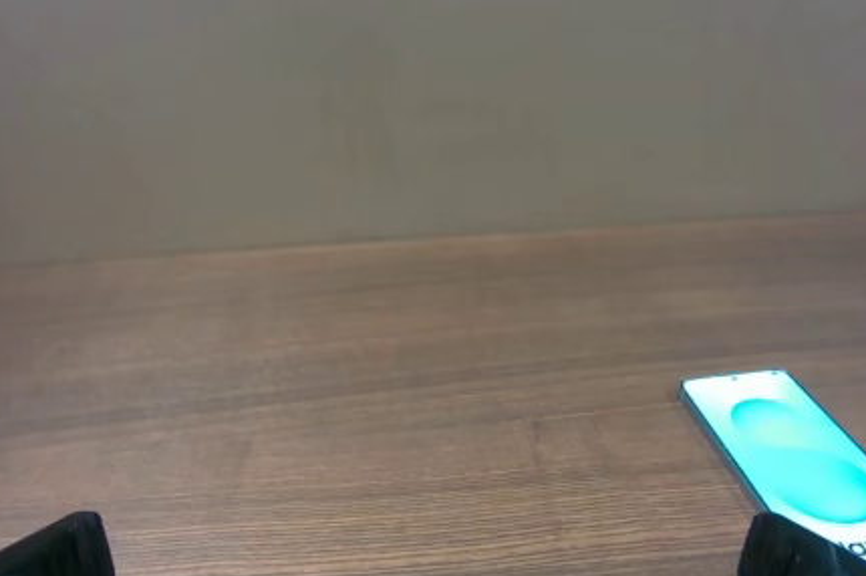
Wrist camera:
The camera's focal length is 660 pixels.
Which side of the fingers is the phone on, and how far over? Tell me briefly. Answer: It's 7.4 inches to the right.
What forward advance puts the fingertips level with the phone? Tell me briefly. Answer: Around 7.2 inches forward.
